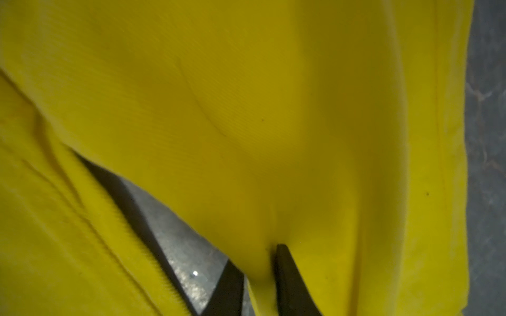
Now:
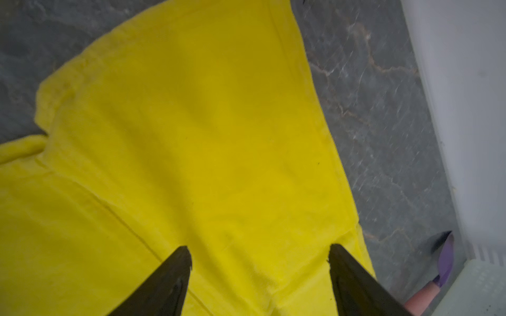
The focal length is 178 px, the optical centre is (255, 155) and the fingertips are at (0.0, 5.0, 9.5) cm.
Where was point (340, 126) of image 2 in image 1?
[477, 183]
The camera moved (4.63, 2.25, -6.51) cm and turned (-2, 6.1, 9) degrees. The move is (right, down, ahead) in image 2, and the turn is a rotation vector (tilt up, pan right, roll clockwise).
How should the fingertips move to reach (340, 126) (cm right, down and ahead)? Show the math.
Same point in image 1: (477, 183)
Lens distortion: small
With the camera's turn undone = (477, 183) rotated by (2, -6.1, -9) degrees = (435, 144)
Disparity in x = 435 − 340 = 95 px
Pixels from centre = 435 − 255 = 180 px
Depth = (focal length × move right − pixels from centre × move ahead) ÷ disparity = (178 × 4.63 − 180 × (-6.51)) ÷ 95 = (824.14 − (-1171.8)) ÷ 95 = 1995.94 ÷ 95 = 21.0 cm
Right of the camera ≈ 10.1 cm
Down from the camera ≈ -3.3 cm
From the fingertips = (right, down, depth) − fingertips = (10.1, -3.3, 21.0) − (0.0, 5.0, 9.5) = (10.1, -8.3, 11.5) cm
Between the fingers? no
